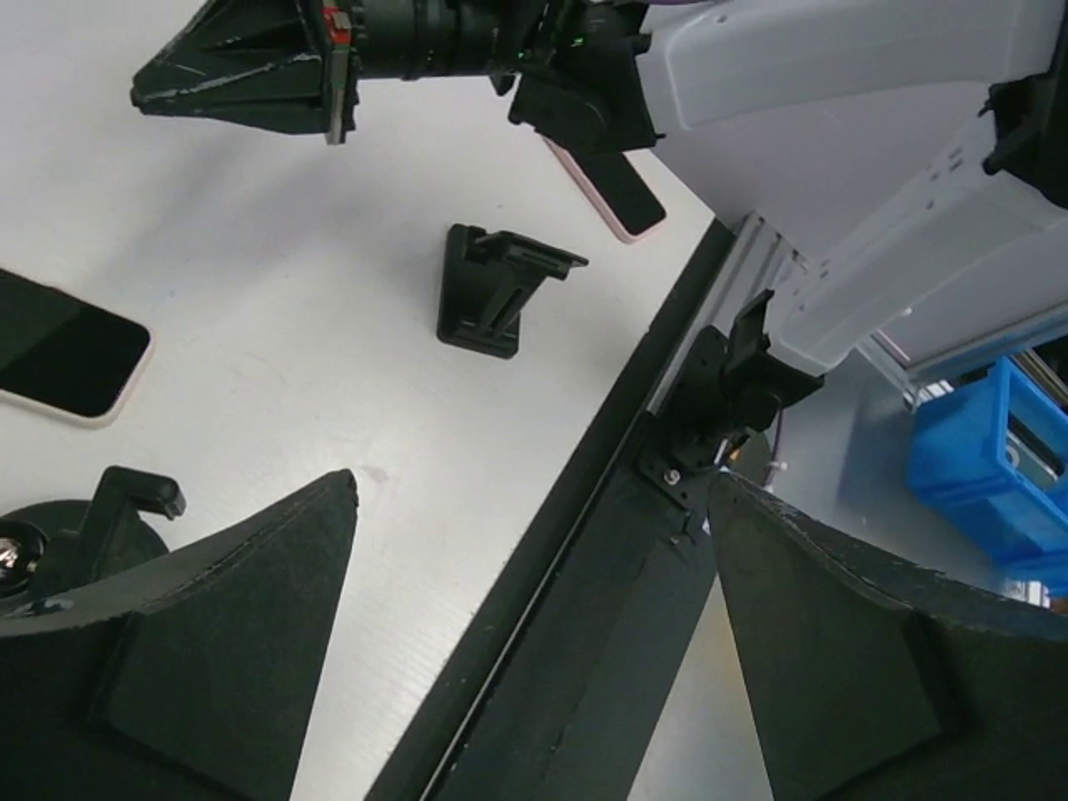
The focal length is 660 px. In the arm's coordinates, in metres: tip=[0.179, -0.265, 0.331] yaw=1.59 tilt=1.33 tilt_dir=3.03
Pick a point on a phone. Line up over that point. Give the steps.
Phone: pixel (72, 357)
Where the gripper would land: (292, 619)
Offset right in the picture ≈ -0.151 m
Offset up in the picture ≈ 0.143 m
Picture right, in the arm's axes = (cos(yaw), sin(yaw)) = (cos(1.59), sin(1.59)) = (-0.019, 1.000)
Picture up, in the arm's axes = (-sin(yaw), cos(yaw)) = (-1.000, -0.019)
Move = offset right * picture right + offset up * picture up = -0.151 * (-0.019, 1.000) + 0.143 * (-1.000, -0.019) = (-0.140, -0.154) m
New position = tip + move = (0.179, -0.265) + (-0.140, -0.154) = (0.039, -0.419) m
Length of the move = sqrt((-0.140)^2 + (-0.154)^2) = 0.208 m
Lined up already (within 0.02 m)? 0.208 >= 0.02, so no
